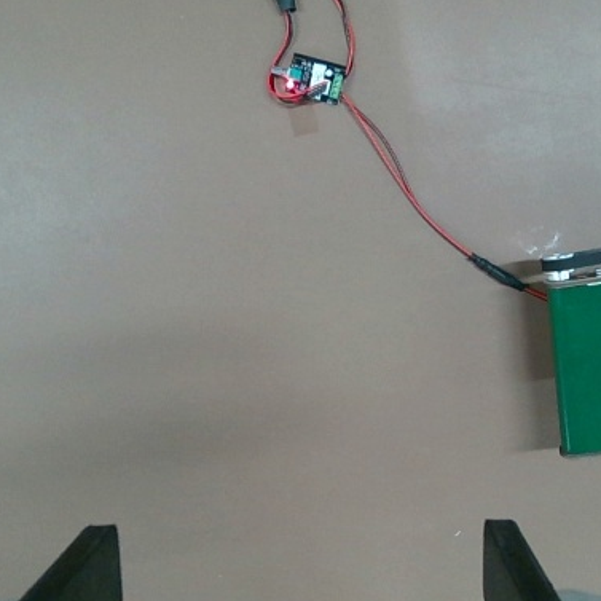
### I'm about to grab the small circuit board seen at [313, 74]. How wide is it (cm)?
Roughly 5 centimetres.

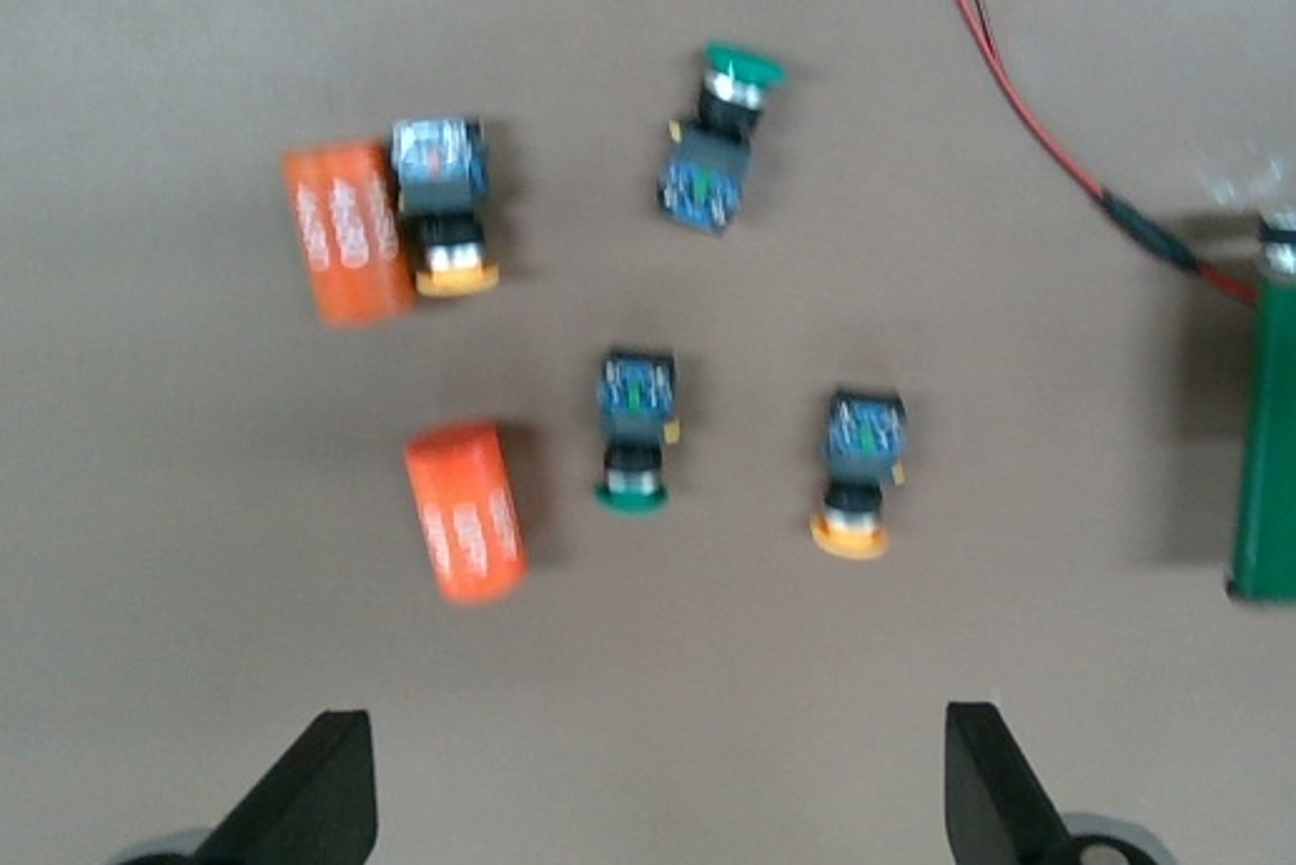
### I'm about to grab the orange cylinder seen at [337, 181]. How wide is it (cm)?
Roughly 4 centimetres.

